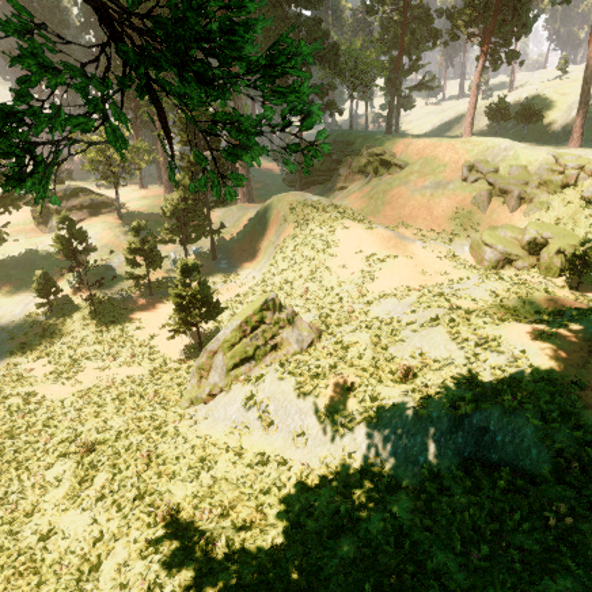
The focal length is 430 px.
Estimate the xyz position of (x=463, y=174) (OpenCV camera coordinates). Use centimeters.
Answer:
(1496, -1088, 3677)

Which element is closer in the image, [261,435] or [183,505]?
[183,505]

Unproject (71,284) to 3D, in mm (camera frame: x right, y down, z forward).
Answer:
(-18700, -1191, 38057)

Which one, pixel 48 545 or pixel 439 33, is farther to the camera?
pixel 439 33

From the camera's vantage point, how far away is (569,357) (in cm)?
1362

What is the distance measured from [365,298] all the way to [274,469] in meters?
14.9

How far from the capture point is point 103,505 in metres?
14.9

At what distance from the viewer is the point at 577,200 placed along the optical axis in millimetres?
30447

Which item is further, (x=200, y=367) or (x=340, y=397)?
(x=200, y=367)

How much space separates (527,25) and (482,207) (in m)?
20.4

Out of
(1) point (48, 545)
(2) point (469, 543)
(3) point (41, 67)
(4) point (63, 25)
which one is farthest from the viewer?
(4) point (63, 25)

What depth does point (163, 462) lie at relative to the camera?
1620 cm

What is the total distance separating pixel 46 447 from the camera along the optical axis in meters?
19.6

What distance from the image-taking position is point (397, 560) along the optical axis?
10.7 metres

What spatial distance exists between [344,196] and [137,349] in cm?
2680

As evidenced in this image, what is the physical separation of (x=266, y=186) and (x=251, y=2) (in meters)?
62.5

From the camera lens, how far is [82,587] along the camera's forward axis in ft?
40.8

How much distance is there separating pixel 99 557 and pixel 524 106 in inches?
2210

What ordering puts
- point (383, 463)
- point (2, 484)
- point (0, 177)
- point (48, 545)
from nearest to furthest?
point (383, 463) < point (48, 545) < point (2, 484) < point (0, 177)

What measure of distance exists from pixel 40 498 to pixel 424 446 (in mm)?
13343

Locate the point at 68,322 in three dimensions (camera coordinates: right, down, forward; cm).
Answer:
(-1606, 169, 3257)

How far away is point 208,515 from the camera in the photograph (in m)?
13.4

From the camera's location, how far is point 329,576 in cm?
1089
